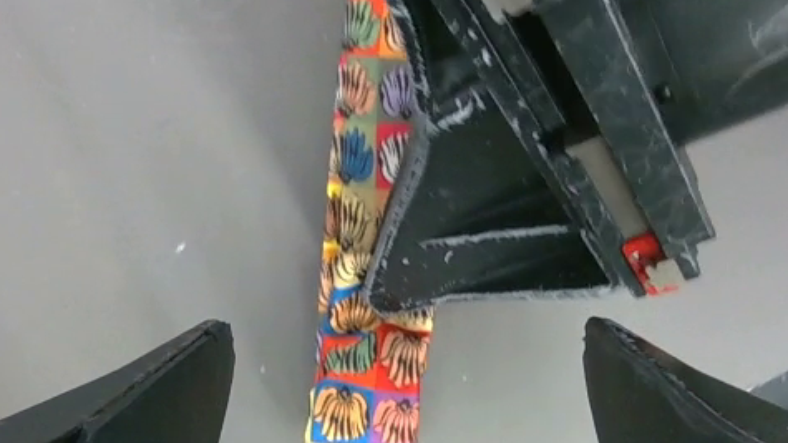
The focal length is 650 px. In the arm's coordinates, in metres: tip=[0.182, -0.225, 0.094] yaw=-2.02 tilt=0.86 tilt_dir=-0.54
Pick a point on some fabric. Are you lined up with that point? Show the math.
Fabric: pixel (369, 354)
Where the gripper would land if lowered straight down: (391, 311)
Offset right in the image ≈ -0.007 m
Offset up in the image ≈ -0.016 m
Image right, in the arm's axes = (cos(yaw), sin(yaw)) = (cos(-2.02), sin(-2.02)) = (-0.434, -0.901)
Image up, in the arm's axes = (-sin(yaw), cos(yaw)) = (0.901, -0.434)
Move = offset right × image right + offset up × image up = -0.007 × (-0.434, -0.901) + (-0.016) × (0.901, -0.434) = (-0.011, 0.013) m
New position = tip + move = (0.182, -0.225) + (-0.011, 0.013) = (0.171, -0.212) m
Distance to move = √((-0.011)² + 0.013²) = 0.017 m
Lined up (within 0.02 m)? 0.017 < 0.02, so yes
